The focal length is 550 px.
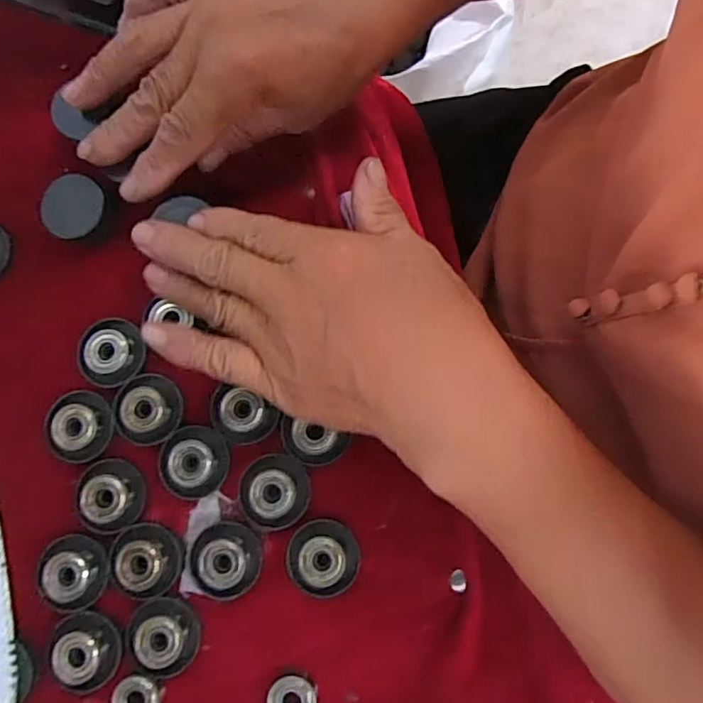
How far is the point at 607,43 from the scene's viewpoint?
39.50 inches

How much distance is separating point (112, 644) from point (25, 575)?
2.06 inches

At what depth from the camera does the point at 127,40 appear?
24.2cm

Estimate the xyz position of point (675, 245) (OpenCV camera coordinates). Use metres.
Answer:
(0.128, -0.042, 0.205)

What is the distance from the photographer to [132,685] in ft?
0.887

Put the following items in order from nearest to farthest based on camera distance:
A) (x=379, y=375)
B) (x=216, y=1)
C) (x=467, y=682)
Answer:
(x=379, y=375) < (x=216, y=1) < (x=467, y=682)

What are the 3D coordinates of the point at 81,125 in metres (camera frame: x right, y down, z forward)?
(-0.134, -0.113, 0.274)

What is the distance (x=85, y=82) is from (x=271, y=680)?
285 mm

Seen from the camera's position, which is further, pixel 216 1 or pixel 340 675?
pixel 340 675

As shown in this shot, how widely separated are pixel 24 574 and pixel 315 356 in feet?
0.603

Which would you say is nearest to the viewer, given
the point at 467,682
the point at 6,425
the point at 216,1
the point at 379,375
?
the point at 379,375

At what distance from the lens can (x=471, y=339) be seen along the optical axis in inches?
7.80

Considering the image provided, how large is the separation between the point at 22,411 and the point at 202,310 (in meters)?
0.114

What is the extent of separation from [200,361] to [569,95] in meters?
0.286

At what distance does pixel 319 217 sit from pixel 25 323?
0.157m

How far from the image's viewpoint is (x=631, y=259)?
0.229 metres

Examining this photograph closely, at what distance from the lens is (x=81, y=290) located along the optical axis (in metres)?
0.285

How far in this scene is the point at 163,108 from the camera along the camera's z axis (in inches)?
9.79

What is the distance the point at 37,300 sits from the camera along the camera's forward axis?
0.288 metres

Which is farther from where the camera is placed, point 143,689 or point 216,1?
point 143,689

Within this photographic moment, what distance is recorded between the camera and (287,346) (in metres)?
0.223

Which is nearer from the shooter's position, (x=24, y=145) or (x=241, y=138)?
(x=241, y=138)

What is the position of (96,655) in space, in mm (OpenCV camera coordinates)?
(-112, 133, 272)
